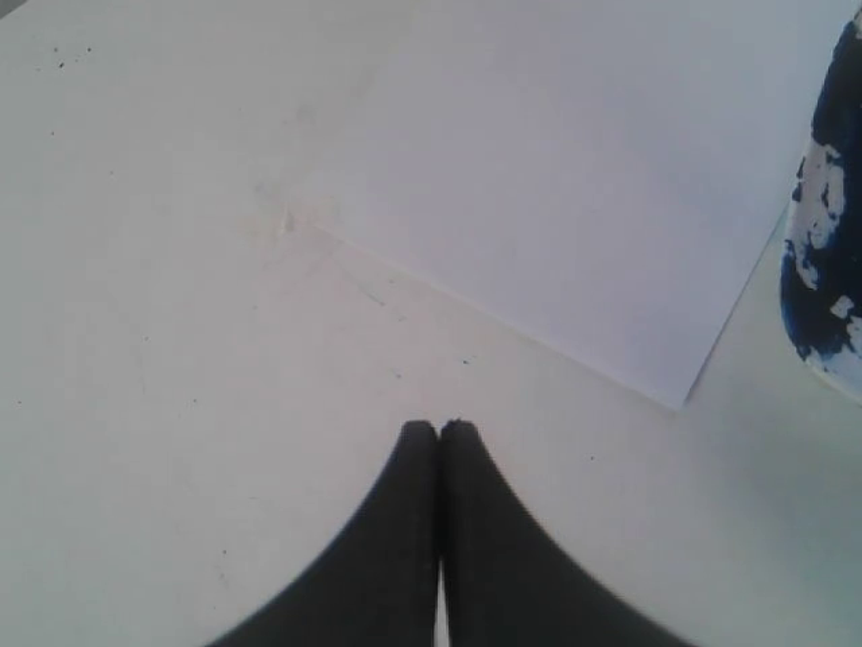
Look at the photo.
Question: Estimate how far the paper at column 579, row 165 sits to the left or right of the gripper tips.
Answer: 0.070 m right

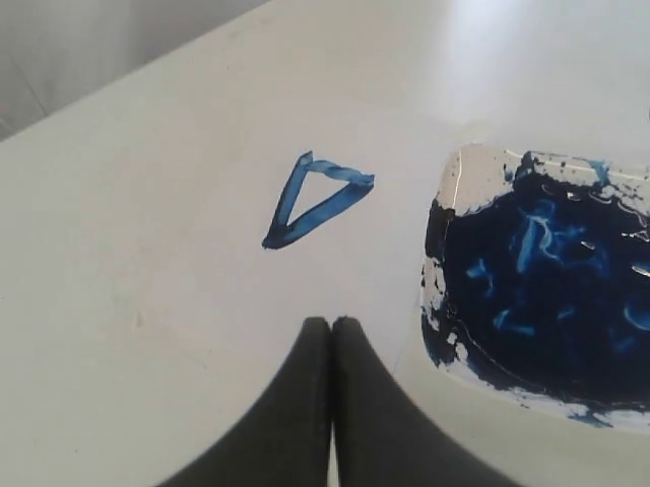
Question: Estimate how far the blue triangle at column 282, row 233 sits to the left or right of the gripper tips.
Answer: 0.038 m left

